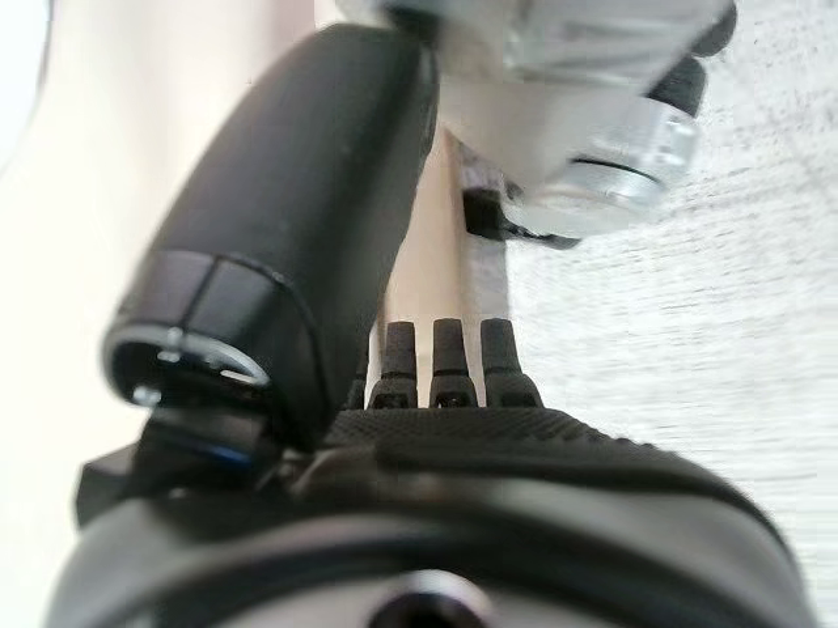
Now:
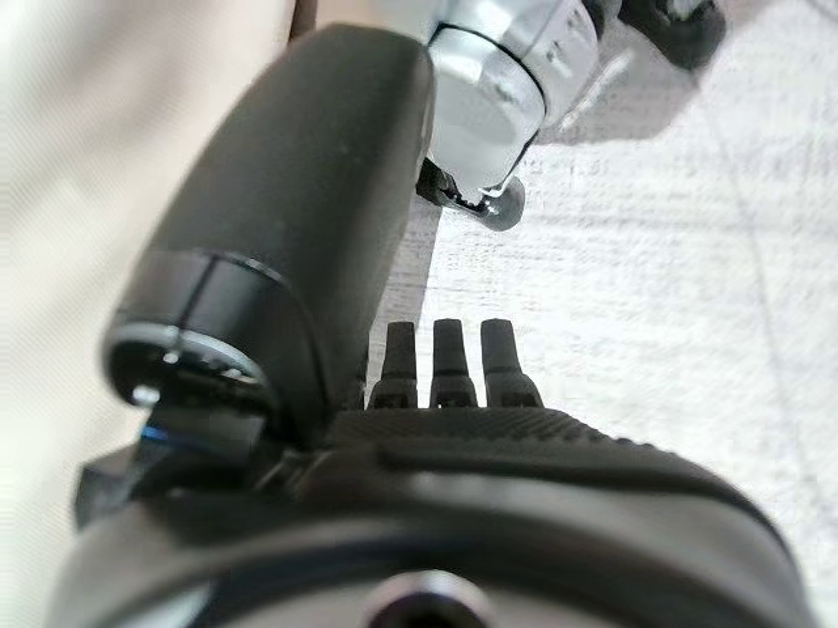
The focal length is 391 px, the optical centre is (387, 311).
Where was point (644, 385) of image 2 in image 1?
[763, 360]
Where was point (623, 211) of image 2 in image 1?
[689, 199]
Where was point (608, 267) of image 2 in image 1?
[690, 256]
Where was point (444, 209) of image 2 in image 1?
[505, 244]
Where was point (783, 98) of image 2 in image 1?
[814, 52]
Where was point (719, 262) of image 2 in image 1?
[801, 222]
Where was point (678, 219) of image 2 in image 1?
[747, 192]
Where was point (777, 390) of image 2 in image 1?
out of view
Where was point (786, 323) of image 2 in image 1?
out of view
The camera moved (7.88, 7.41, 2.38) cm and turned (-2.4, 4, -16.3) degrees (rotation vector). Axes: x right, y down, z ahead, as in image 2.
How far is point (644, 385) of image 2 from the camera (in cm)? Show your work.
In image 1: (763, 360)
Lens distortion: small
Without the rotation = (763, 360) rotated by (2.4, -4, 16.3) degrees = (687, 434)
Parallax in y = 434 - 385 = 49 px
Pixels from centre = 434 - 311 = 123 px
Depth = (focal length · move down - pixels from centre · move ahead) / parallax = (391 · 7.41 - 123 · 2.38) / 49 = (2897.31 - 292.74) / 49 = 2604.57 / 49 = 53.2 cm
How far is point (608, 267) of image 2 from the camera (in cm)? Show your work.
In image 1: (690, 256)
Lens distortion: small
Without the rotation = (690, 256) rotated by (2.4, -4, 16.3) degrees = (655, 322)
Parallax in y = 322 - 267 = 55 px
Pixels from centre = 322 - 311 = 11 px
Depth = (focal length · move down - pixels from centre · move ahead) / parallax = (391 · 7.41 - 11 · 2.38) / 55 = (2897.31 - 26.18) / 55 = 2871.13 / 55 = 52.2 cm
